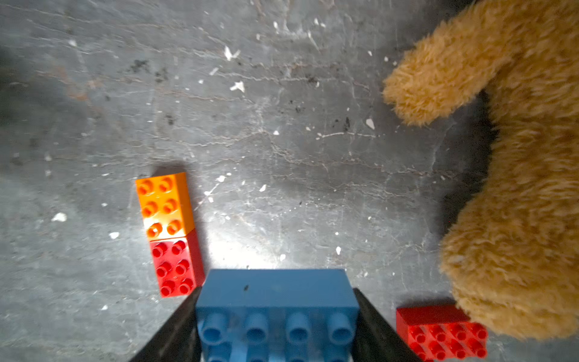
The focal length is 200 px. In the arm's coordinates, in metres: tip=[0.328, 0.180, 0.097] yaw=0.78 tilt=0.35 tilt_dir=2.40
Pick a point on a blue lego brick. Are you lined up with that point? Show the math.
Blue lego brick: pixel (275, 316)
Going straight down, the gripper lands at: (281, 297)
Error right in the image: about -0.001 m
Error up in the image: about 0.007 m (measured parallel to the ground, though from here the point appears below the landing spot)
Image right, in the arm's axes = (cos(yaw), sin(yaw)) = (cos(0.78), sin(0.78)) = (0.711, 0.703)
Image up, in the arm's axes = (-sin(yaw), cos(yaw)) = (-0.703, 0.711)
Move = error right * image right + error up * image up = -0.001 * (0.711, 0.703) + 0.007 * (-0.703, 0.711) = (-0.006, 0.004) m
Goal = tip + move = (0.328, 0.180) + (-0.006, 0.004) = (0.322, 0.184) m
Length of the move = sqrt((-0.006)^2 + 0.004^2) = 0.007 m
Lined up (within 0.02 m)? 0.007 < 0.02, so yes
